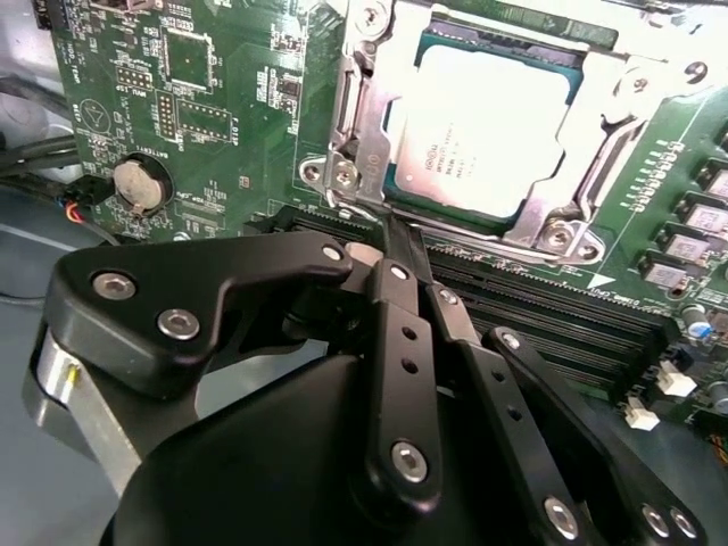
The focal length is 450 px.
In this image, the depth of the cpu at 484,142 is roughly 13 cm.
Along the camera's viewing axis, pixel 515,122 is 12 cm out.
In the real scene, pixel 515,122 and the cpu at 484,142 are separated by 1 cm, point to point.
